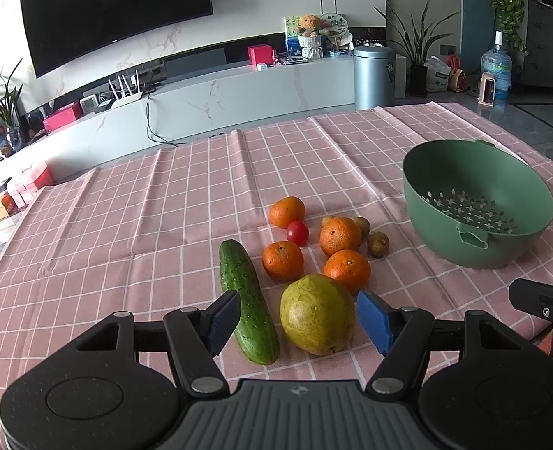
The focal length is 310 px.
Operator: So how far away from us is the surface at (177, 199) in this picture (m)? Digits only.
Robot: 0.48
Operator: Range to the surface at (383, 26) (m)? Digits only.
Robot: 1.76
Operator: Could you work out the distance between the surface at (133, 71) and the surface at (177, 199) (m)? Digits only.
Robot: 1.65
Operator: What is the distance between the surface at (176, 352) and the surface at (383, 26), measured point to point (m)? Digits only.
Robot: 2.35
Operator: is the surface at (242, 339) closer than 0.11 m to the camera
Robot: no
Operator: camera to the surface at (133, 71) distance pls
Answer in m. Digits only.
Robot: 1.62
